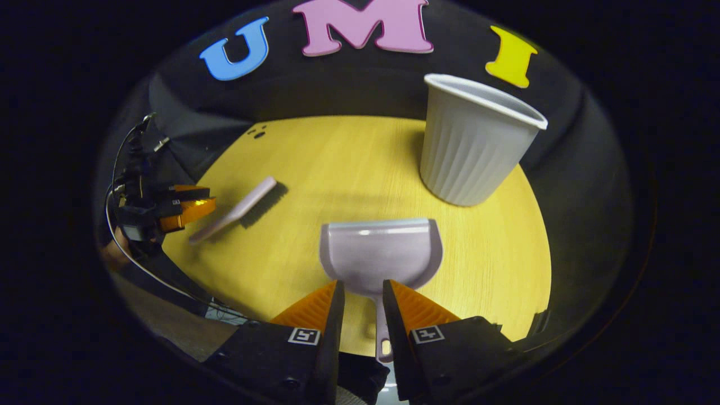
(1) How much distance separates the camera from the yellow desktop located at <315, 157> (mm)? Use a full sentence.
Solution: The distance between the lens and the yellow desktop located at <315, 157> is 407 mm.
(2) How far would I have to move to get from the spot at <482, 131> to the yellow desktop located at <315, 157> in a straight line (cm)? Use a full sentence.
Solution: The direct distance between the spot at <482, 131> and the yellow desktop located at <315, 157> works out to 35.6 cm.
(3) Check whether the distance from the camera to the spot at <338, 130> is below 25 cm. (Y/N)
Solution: N
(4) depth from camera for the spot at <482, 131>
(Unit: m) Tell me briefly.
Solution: The spot at <482, 131> is at a depth of 0.157 m.
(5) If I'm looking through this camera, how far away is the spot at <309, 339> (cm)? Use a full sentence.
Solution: Looking through the camera, the spot at <309, 339> is about 5.8 cm away.
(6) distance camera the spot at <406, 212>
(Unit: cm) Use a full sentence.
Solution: The spot at <406, 212> lies at roughly 29.8 cm from the camera.
